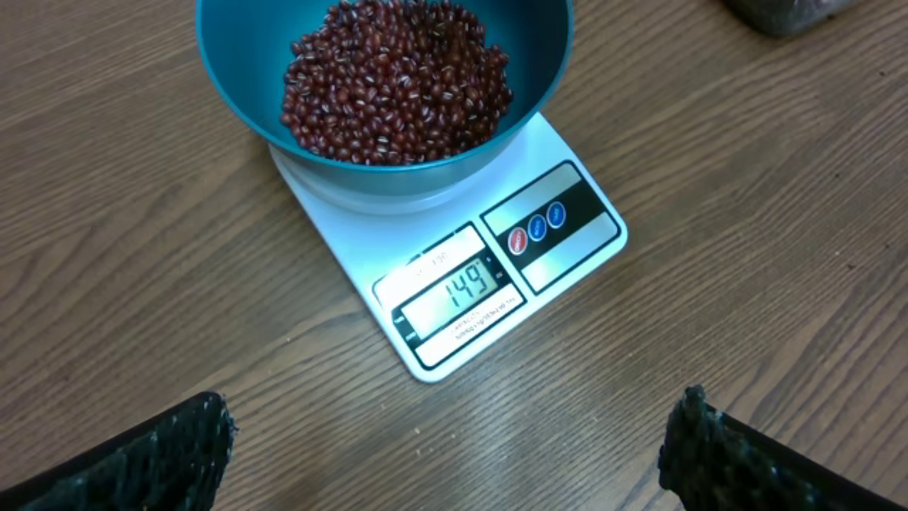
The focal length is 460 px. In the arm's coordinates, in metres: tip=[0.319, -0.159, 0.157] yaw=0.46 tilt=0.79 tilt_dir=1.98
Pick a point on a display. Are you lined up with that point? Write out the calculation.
Display: pixel (458, 291)
Spot straight below the gripper: (437, 418)
Error right in the picture ≈ 0.010 m
Error up in the picture ≈ 0.065 m
Picture right, in the arm's axes = (cos(yaw), sin(yaw)) = (cos(0.46), sin(0.46)) = (0.896, 0.444)
Picture up, in the arm's axes = (-sin(yaw), cos(yaw)) = (-0.444, 0.896)
Move = error right * picture right + error up * picture up = 0.010 * (0.896, 0.444) + 0.065 * (-0.444, 0.896) = (-0.020, 0.063) m
Target = tip + move = (0.319, -0.159) + (-0.020, 0.063) = (0.299, -0.096) m
Distance to move = sqrt((-0.020)^2 + 0.063^2) = 0.066 m
Lined up (within 0.02 m)? 0.066 >= 0.02, so no
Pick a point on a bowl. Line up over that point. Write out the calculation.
Bowl: pixel (247, 30)
Spot straight below the gripper: (437, 418)
Error right in the picture ≈ -0.099 m
Error up in the picture ≈ 0.180 m
Picture right, in the arm's axes = (cos(yaw), sin(yaw)) = (cos(0.46), sin(0.46)) = (0.896, 0.444)
Picture up, in the arm's axes = (-sin(yaw), cos(yaw)) = (-0.444, 0.896)
Move = error right * picture right + error up * picture up = -0.099 * (0.896, 0.444) + 0.180 * (-0.444, 0.896) = (-0.169, 0.117) m
Target = tip + move = (0.319, -0.159) + (-0.169, 0.117) = (0.150, -0.042) m
Distance to move = sqrt((-0.169)^2 + 0.117^2) = 0.206 m
Lined up to begin with (within 0.02 m)? 0.206 >= 0.02, so no
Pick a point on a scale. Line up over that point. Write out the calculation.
Scale: pixel (458, 256)
Spot straight below the gripper: (437, 418)
Error right in the picture ≈ 0.010 m
Error up in the picture ≈ 0.085 m
Picture right, in the arm's axes = (cos(yaw), sin(yaw)) = (cos(0.46), sin(0.46)) = (0.896, 0.444)
Picture up, in the arm's axes = (-sin(yaw), cos(yaw)) = (-0.444, 0.896)
Move = error right * picture right + error up * picture up = 0.010 * (0.896, 0.444) + 0.085 * (-0.444, 0.896) = (-0.029, 0.081) m
Target = tip + move = (0.319, -0.159) + (-0.029, 0.081) = (0.290, -0.078) m
Distance to move = sqrt((-0.029)^2 + 0.081^2) = 0.086 m
Lined up to begin with (within 0.02 m)? 0.086 >= 0.02, so no
